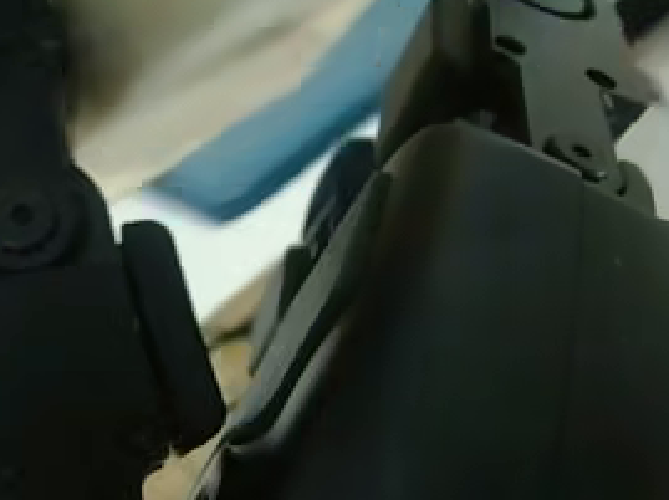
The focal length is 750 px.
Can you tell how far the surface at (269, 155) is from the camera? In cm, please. Approximately 31.9 cm.
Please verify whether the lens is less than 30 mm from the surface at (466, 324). no
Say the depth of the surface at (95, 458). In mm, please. Its depth is about 69 mm.
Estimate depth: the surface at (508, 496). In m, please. I'd estimate 0.061 m.
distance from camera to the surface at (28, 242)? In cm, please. 7.2 cm, roughly.
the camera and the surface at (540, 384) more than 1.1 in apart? yes
